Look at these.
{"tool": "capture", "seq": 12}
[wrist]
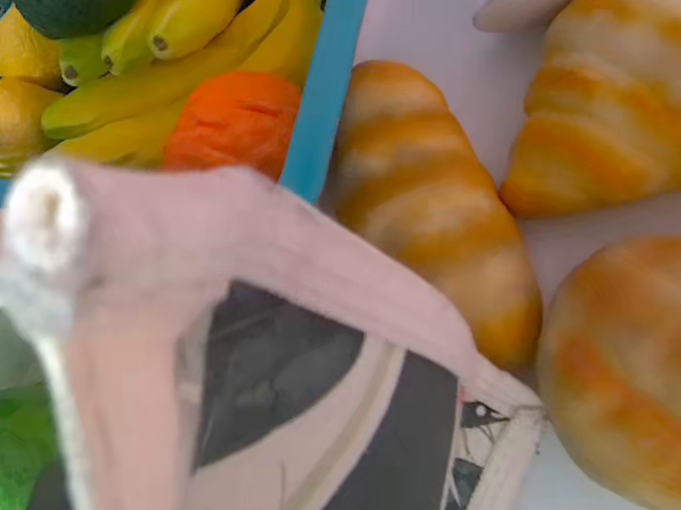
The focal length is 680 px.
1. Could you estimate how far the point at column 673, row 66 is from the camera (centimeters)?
27.6
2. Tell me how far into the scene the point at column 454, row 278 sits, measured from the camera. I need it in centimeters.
28.3
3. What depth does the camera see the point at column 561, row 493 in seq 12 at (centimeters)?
29.1
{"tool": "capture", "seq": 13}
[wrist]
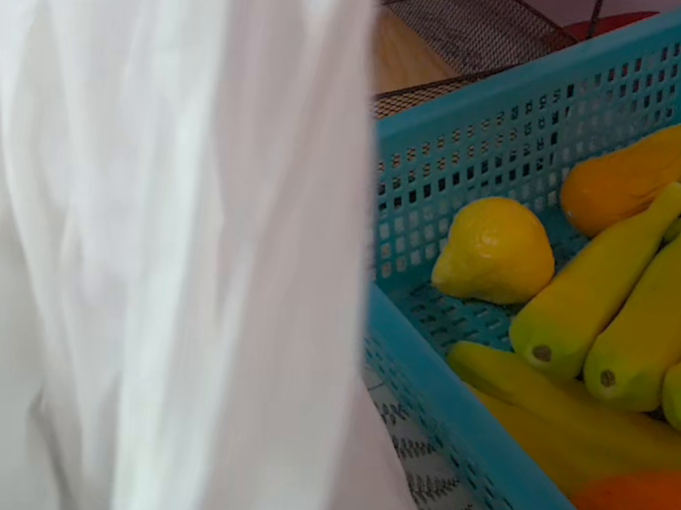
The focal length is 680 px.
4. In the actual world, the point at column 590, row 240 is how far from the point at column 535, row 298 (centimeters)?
5.3
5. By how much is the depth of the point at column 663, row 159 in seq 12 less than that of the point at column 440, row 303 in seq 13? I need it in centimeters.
18.5
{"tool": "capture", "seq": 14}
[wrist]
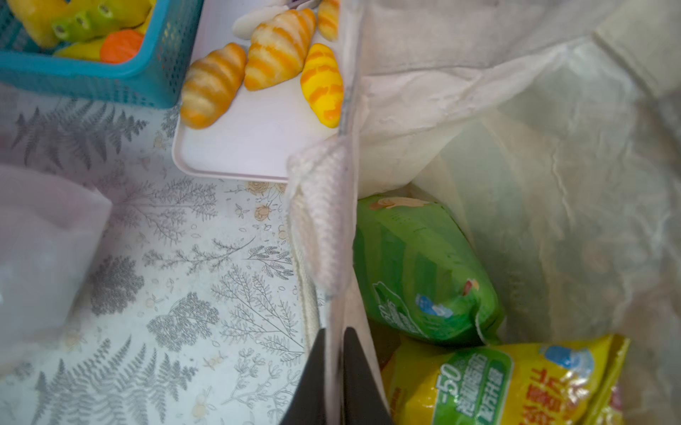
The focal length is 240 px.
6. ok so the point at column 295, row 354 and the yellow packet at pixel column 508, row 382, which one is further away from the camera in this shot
point at column 295, row 354
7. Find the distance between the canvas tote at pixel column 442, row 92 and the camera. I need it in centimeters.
11.8
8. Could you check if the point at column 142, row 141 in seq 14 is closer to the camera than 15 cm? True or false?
false
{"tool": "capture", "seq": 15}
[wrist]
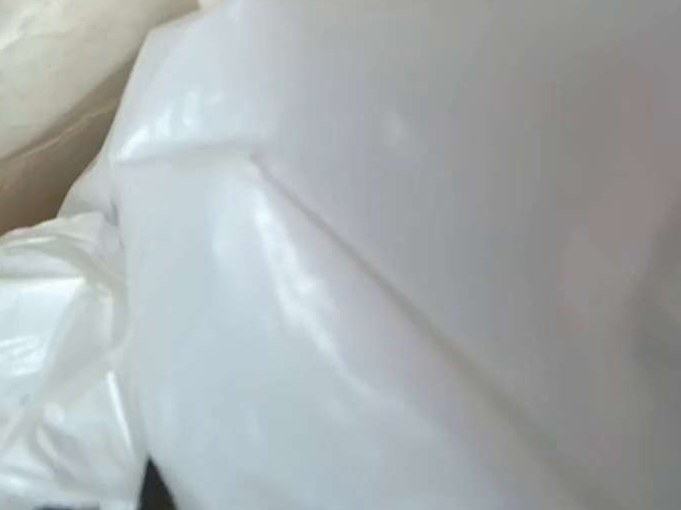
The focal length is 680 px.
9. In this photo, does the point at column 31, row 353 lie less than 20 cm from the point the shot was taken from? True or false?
true
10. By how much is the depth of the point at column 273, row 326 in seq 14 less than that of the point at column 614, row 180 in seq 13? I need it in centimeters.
21.5
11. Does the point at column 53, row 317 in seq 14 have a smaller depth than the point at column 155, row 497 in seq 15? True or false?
false
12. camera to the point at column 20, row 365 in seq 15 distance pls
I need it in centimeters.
9.6
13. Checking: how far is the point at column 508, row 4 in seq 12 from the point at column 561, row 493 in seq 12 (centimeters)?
17.6
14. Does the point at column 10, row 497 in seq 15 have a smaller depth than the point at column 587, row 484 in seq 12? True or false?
true
